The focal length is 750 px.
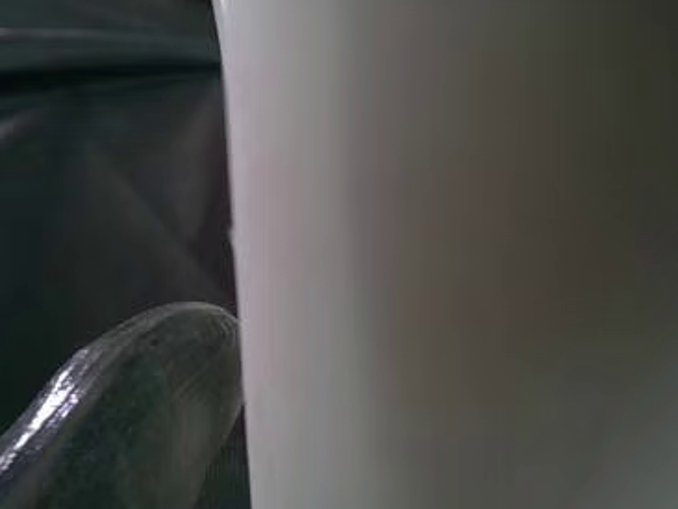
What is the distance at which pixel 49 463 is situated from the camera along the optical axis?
6.4cm

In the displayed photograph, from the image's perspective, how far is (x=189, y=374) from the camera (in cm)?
8.1

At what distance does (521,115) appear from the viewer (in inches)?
1.86

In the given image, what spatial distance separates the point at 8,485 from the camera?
62 mm

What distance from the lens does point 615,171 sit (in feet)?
0.15

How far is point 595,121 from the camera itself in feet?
0.15

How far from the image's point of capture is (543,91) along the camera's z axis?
0.05 meters

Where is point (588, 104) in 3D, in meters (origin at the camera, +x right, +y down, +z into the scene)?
(0.016, -0.009, 0.046)

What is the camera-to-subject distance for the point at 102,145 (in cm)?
24.1

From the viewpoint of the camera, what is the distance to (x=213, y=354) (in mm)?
86

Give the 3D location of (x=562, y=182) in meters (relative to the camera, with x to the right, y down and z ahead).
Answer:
(0.015, -0.005, 0.048)
